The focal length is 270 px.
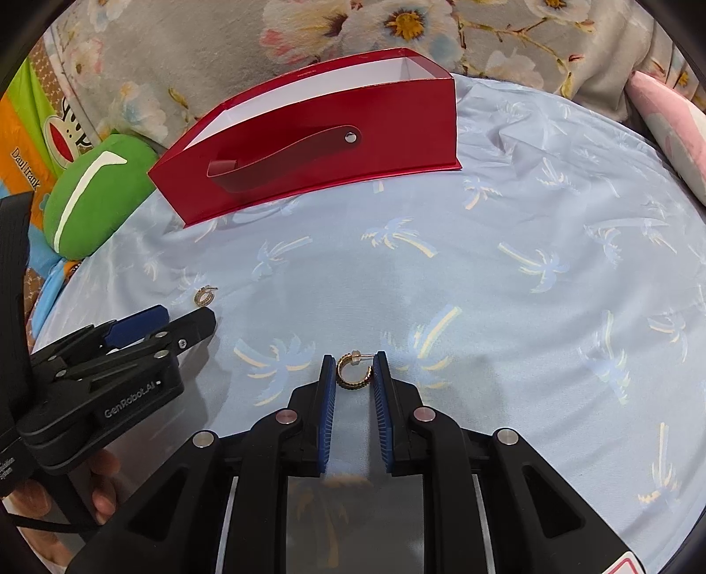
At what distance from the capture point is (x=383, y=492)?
0.090m

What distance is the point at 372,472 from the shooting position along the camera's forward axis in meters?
0.097

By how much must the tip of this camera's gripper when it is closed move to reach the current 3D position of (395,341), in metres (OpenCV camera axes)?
(0.019, -0.014, 0.005)

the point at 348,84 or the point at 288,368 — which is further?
the point at 348,84

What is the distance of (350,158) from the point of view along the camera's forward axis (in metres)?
0.235

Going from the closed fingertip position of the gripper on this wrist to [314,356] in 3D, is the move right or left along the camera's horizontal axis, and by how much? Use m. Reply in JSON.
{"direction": "left", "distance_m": 0.022}

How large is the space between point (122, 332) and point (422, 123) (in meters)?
0.288

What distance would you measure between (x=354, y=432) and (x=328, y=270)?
0.103 metres

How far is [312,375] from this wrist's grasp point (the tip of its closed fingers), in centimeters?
2.3

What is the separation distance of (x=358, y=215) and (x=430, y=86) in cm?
13.1

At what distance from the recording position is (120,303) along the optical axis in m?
0.224

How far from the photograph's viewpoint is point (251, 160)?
225mm

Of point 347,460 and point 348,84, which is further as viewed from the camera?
point 348,84

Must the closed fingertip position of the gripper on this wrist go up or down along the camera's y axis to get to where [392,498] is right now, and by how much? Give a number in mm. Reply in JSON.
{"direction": "down", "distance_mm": 44}

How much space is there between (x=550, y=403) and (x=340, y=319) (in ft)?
0.386

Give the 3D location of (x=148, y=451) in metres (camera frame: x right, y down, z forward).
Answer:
(-0.130, 0.097, 0.114)

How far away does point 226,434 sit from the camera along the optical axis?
0.387 ft

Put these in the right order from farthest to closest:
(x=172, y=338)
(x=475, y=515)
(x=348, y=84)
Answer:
(x=348, y=84)
(x=172, y=338)
(x=475, y=515)

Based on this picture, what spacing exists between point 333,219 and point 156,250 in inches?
9.33

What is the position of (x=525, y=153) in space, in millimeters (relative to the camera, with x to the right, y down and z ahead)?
(181, -151, 218)

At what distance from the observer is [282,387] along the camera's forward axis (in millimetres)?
131

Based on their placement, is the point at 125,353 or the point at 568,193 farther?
the point at 568,193

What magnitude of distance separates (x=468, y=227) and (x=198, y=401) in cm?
21.0

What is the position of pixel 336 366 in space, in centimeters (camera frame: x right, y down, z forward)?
(-0.9, 3.2, 12.4)

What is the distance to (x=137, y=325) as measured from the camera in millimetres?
147

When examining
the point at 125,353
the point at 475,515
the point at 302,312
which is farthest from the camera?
the point at 302,312

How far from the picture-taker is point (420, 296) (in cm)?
14.9
